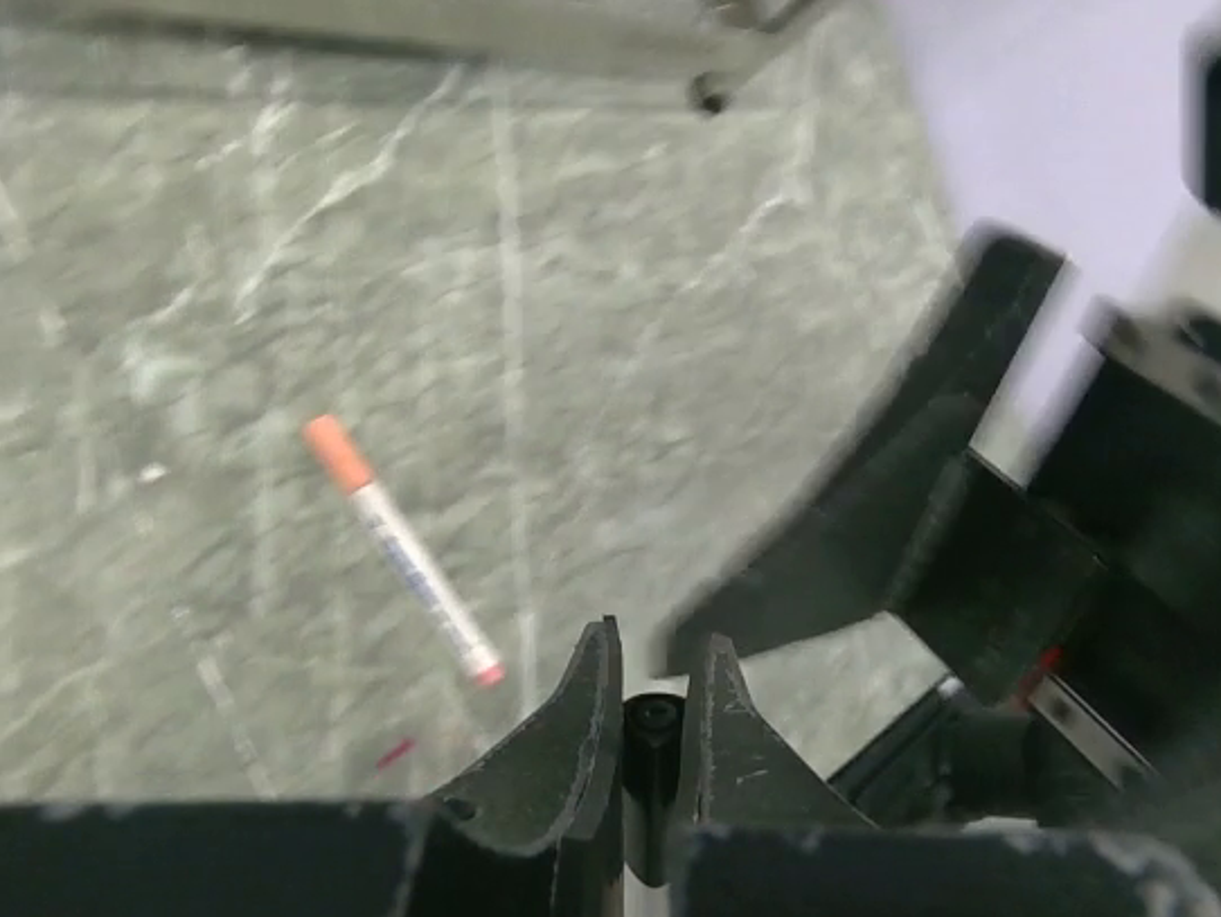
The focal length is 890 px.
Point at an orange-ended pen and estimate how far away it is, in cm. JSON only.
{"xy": [323, 433], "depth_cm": 33.1}
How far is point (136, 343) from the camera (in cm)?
29.8
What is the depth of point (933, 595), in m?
0.219
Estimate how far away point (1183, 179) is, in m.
0.611
